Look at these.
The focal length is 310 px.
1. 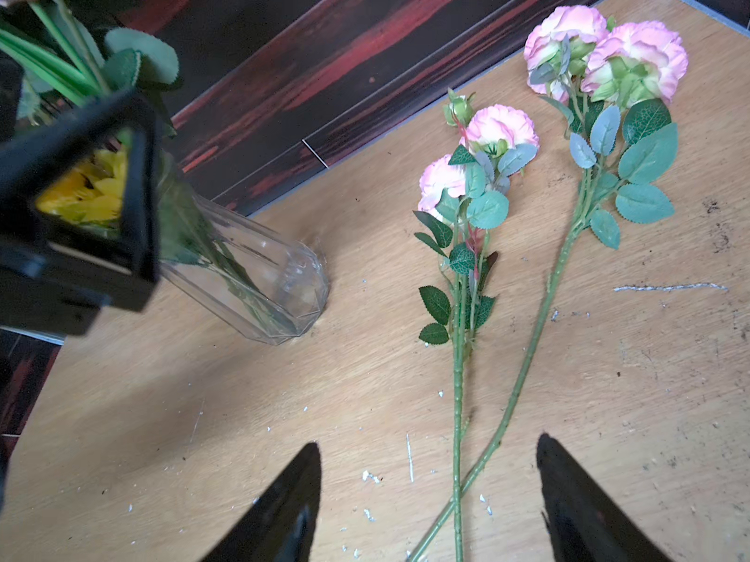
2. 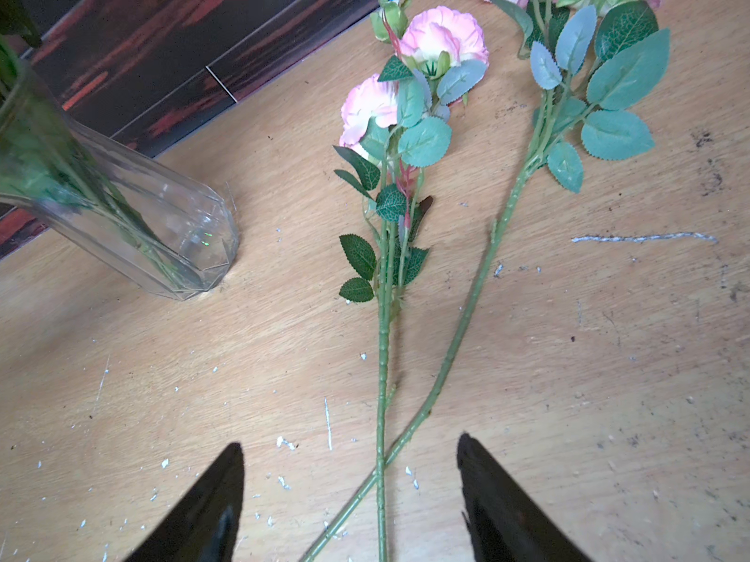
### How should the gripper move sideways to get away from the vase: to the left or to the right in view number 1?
right

